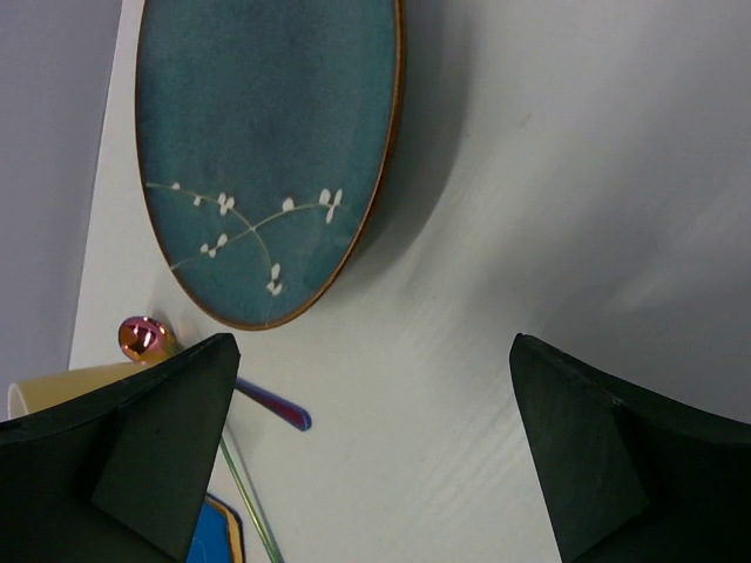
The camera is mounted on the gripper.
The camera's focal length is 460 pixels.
**Compared with the teal plate at <270, 99>, is the yellow cup at <32, 395> on the right or the left in the picture?
[A] left [B] right**
[A]

**Would the gripper's fingertips be short of the teal plate at <270, 99> after a 30 centimetres push forward?
[A] Yes [B] No**
[B]

**Regarding the picture, is the yellow cup at <32, 395> down or up from the teal plate at <270, 99>?
[A] up [B] down**
[B]

**Would the gripper fingertips undershoot the yellow cup at <32, 395> given a forward move of 2 centimetres?
[A] Yes [B] No**
[A]

